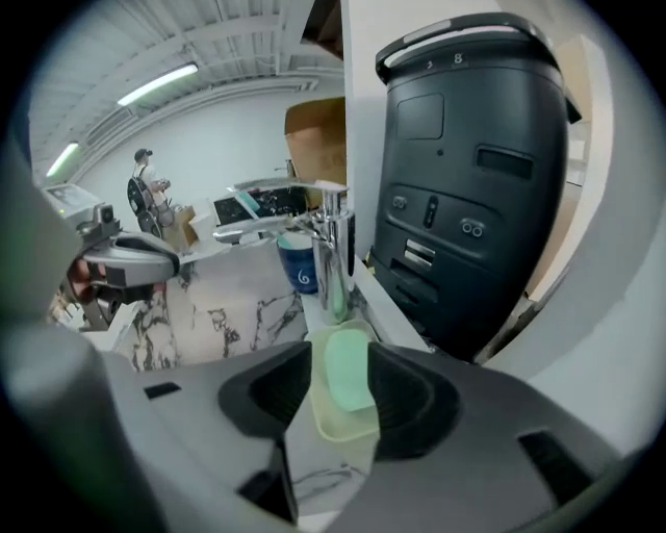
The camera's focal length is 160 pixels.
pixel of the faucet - [333, 261]
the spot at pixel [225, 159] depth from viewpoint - 45 inches
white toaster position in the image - white toaster not found
